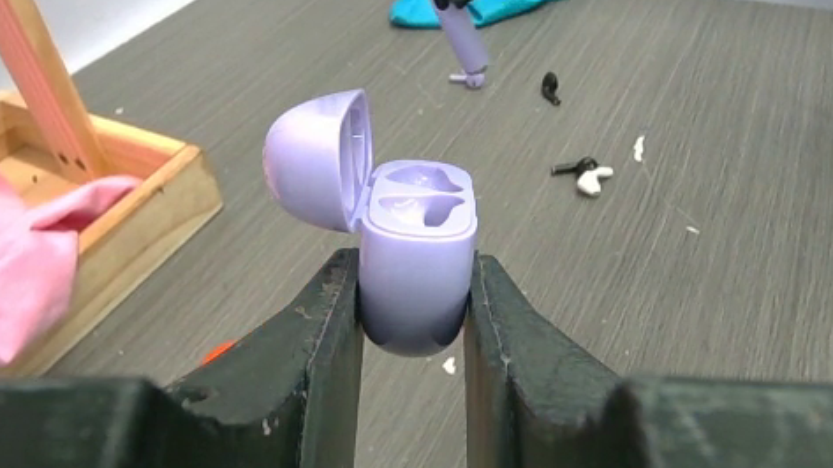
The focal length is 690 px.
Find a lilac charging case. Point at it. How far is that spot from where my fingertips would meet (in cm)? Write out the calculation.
Where the fingertips would meet: pixel (407, 267), depth ≈ 14.9 cm
Lilac charging case: pixel (411, 210), depth ≈ 12.3 cm
Ahead = object depth - fingertip depth = 12.3 - 14.9 = -2.6 cm
Right of the fingertips ≈ 0.1 cm
Down from the fingertips ≈ -1.3 cm
Distance = sqrt(ahead^2 + right^2 + down^2) = sqrt((-2.6)^2 + 0.1^2 + (-1.3)^2) = 2.9 cm
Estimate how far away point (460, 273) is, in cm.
11.5
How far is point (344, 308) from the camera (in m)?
0.111
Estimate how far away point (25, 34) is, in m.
0.437
